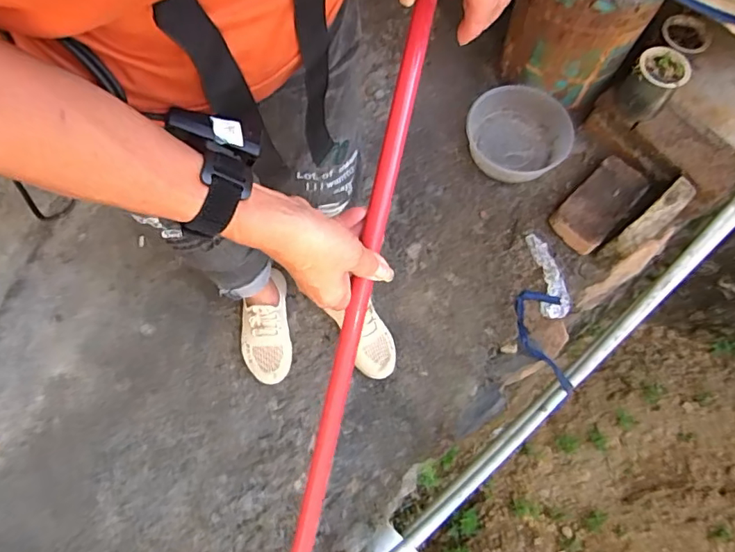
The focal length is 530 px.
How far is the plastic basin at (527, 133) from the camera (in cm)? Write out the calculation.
Endpoints: (465, 132), (575, 132)
Physical size ≈ 26.0 cm
Size in pixels = 575 - 465 = 110 px
Depth = focal length × physical size / size in pixels = 530 × 26.0 / 110 = 125.3 cm
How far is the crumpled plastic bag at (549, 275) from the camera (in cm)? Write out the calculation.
Endpoints: (533, 233), (552, 319)
Physical size ≈ 19.7 cm
Size in pixels = √((552 - 533)² + (319 - 233)²) = 88 px
Depth = focal length × physical size / size in pixels = 530 × 19.7 / 88 = 118.6 cm
